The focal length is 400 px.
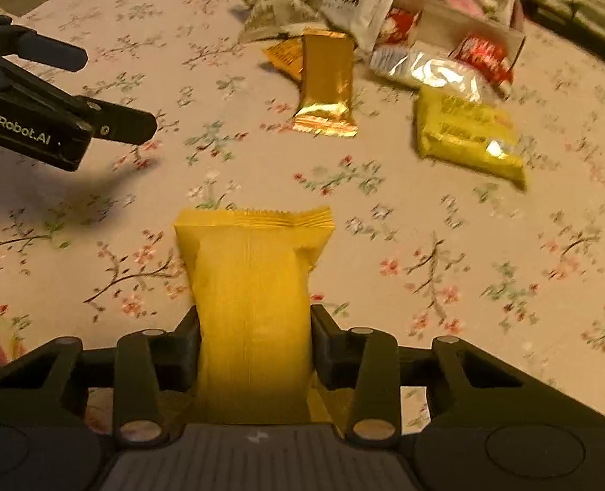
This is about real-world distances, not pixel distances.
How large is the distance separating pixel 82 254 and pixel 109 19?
0.996 ft

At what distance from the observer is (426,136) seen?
0.768 feet

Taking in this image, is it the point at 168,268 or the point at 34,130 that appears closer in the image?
the point at 34,130

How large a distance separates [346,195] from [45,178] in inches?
7.48

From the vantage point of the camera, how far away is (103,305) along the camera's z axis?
176 millimetres

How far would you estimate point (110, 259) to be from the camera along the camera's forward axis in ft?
0.62

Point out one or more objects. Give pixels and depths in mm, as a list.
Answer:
- yellow snack packet (252,287): 127 mm

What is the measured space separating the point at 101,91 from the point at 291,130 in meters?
0.16

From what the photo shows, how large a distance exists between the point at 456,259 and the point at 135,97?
0.25 m

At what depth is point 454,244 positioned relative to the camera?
0.21 m

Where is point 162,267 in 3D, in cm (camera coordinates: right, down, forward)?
(-7.0, 1.2, 18.9)

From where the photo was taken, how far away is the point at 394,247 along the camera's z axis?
20.7 centimetres

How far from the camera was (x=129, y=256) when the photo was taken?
7.50 inches

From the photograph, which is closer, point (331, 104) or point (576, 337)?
point (576, 337)

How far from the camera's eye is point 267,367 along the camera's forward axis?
11.2cm

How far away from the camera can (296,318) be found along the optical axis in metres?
0.12

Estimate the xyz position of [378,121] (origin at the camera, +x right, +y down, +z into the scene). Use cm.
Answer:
(5.4, -8.4, 25.9)

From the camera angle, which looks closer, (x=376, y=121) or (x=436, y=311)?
(x=436, y=311)
